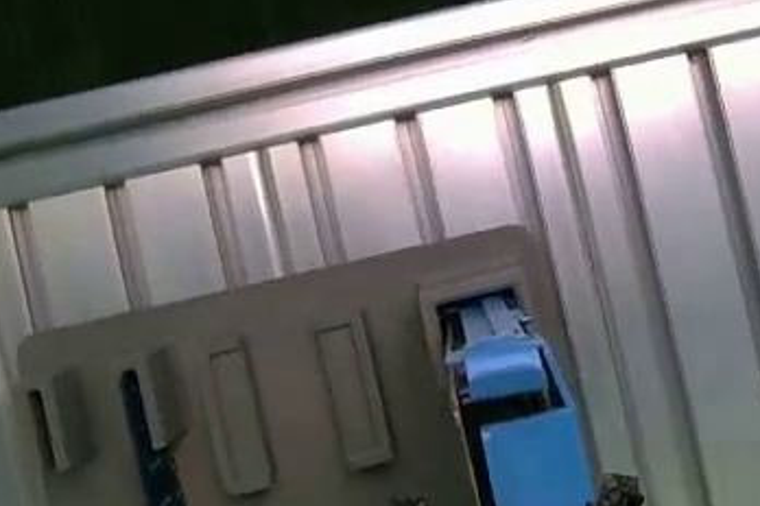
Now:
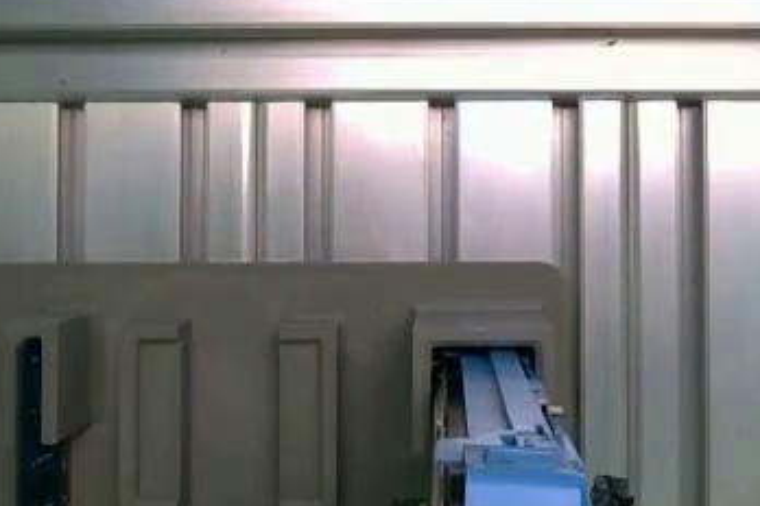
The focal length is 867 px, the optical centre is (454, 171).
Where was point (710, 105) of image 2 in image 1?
[617, 72]
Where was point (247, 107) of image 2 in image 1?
[253, 155]
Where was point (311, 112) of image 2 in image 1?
[303, 147]
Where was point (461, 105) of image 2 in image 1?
[421, 116]
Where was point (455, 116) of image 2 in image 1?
[418, 125]
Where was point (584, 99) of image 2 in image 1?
[515, 89]
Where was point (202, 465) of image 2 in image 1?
[280, 442]
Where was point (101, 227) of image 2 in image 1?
[159, 275]
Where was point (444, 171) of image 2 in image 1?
[419, 170]
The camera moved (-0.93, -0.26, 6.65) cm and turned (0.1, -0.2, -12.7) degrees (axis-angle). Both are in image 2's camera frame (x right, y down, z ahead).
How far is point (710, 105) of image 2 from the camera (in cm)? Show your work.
In image 1: (617, 72)
Lens distortion: small
With the camera's turn undone = (617, 72) rotated by (-0.1, 0.2, 12.7) degrees = (638, 112)
Shift in x = 638 - 710 = -72 px
Pixels from centre = 638 - 454 = 184 px
Depth = (focal length · move right - pixels from centre · move ahead) / shift = (867 · (-0.93) - 184 · 6.65) / (-72) = (-806.31 - 1223.6) / (-72) = -2029.91 / (-72) = 28.2 cm
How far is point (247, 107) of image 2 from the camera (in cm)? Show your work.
In image 1: (253, 155)
Lens distortion: small
With the camera's turn undone = (253, 155) rotated by (-0.1, 0.2, 12.7) degrees = (264, 113)
Shift in x = 264 - 247 = 17 px
Pixels from centre = 264 - 454 = -190 px
Depth = (focal length · move right - pixels from centre · move ahead) / shift = (867 · (-0.93) - (-190) · 6.65) / 17 = (-806.31 - (-1263.5)) / 17 = 457.19 / 17 = 26.9 cm
